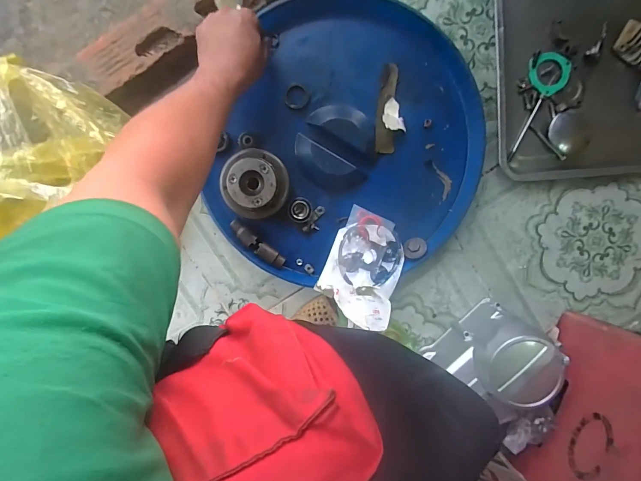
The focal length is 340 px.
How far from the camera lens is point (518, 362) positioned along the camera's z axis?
0.477 m

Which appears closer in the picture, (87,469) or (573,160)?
(87,469)

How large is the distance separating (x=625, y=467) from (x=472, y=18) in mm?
659

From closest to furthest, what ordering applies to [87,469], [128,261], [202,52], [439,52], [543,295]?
[87,469], [128,261], [202,52], [439,52], [543,295]

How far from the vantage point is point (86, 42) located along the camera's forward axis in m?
0.521

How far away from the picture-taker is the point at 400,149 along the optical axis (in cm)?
56.1

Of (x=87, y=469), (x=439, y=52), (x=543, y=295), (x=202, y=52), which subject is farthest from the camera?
(x=543, y=295)

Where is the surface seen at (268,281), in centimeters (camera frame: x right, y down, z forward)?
(-8.9, 7.0, 58.2)

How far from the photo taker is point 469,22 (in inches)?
21.40

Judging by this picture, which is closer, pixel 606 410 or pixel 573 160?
pixel 606 410

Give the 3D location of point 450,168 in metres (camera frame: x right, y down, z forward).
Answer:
(0.219, -0.121, 0.568)

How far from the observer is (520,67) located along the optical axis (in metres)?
0.550

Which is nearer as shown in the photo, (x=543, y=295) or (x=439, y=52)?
(x=439, y=52)

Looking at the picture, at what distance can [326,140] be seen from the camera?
55.3cm

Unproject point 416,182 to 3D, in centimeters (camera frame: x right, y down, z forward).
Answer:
(16.2, -9.8, 56.9)

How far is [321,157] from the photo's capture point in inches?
21.24

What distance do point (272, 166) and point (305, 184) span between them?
7.6 cm

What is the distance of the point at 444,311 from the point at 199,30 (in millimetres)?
567

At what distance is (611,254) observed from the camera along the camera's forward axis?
1.894 feet

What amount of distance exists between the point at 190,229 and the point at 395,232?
1.133 feet

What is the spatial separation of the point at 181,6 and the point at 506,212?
1.997 feet

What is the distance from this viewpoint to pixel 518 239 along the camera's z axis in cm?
58.0

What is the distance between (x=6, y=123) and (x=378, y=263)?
1.844 ft
